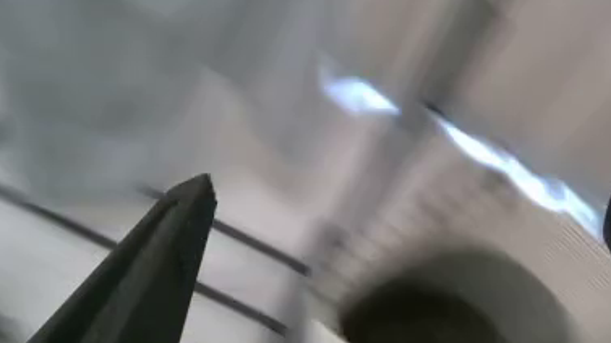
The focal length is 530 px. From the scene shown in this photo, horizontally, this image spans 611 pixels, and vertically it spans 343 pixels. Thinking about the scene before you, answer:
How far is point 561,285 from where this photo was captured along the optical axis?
824mm

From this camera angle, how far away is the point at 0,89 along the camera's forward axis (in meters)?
0.628

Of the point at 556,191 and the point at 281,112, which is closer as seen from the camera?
the point at 281,112

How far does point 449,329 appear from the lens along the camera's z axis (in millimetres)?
996

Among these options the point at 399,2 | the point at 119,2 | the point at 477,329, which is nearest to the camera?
the point at 119,2

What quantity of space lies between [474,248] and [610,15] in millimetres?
619

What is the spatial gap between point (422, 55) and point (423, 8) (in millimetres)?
141

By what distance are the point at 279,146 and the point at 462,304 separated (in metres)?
0.460

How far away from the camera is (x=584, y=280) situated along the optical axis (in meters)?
0.793

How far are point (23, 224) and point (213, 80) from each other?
506mm

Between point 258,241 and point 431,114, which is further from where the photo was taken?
point 431,114

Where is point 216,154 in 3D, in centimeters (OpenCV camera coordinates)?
(-19.4, -3.7, 121.0)

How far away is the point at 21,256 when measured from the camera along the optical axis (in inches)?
38.26

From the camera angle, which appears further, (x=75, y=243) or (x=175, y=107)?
(x=75, y=243)

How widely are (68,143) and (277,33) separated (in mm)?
314

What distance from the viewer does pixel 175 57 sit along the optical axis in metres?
0.691

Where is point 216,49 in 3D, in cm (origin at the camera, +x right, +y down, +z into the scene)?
(-11.3, -15.9, 71.1)

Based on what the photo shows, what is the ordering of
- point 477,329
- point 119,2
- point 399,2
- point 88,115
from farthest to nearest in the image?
point 399,2
point 477,329
point 88,115
point 119,2

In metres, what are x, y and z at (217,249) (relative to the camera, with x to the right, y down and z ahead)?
(-0.172, 0.159, 1.077)

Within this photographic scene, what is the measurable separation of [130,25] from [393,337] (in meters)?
0.731

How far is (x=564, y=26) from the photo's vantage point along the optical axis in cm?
111.0

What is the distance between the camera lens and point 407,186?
1290 millimetres

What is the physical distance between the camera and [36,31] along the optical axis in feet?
1.878
